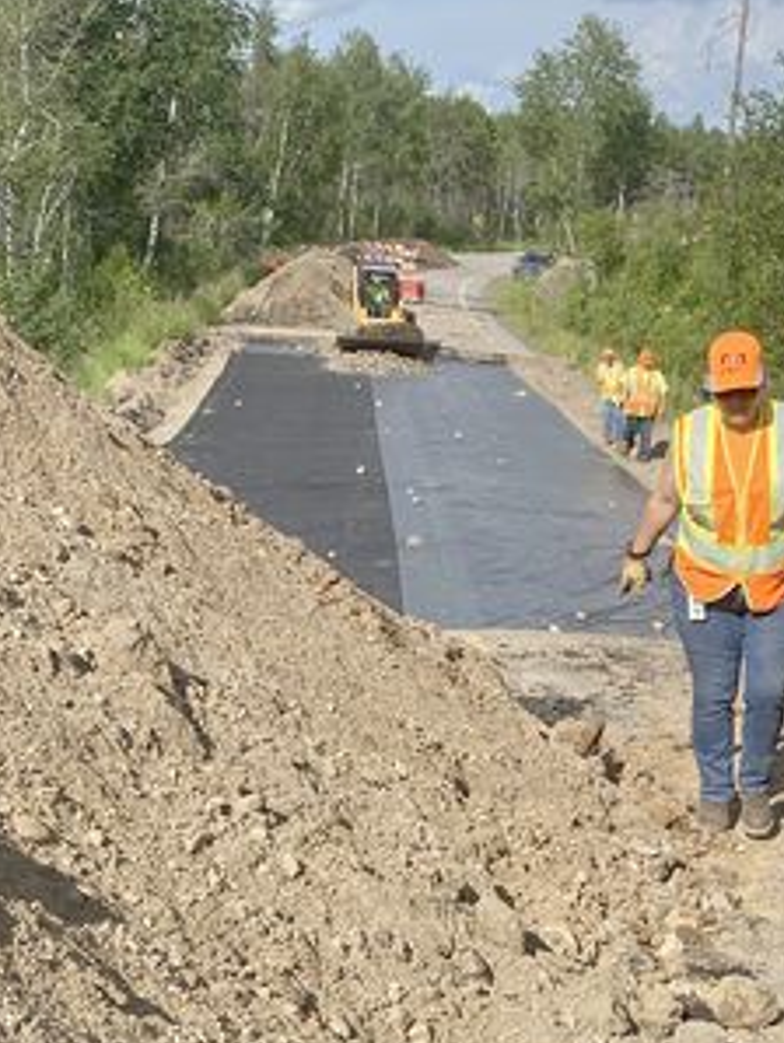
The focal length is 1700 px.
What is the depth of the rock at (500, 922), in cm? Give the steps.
Opposite edges: (479, 891), (524, 954)
Physical span ≈ 20.1 cm
Apparent span = √((524 - 479)² + (954 - 891)²) = 77 px
Distance from the camera = focal length · physical span / apparent span = 1700 · 20.1 / 77 = 443.8 cm
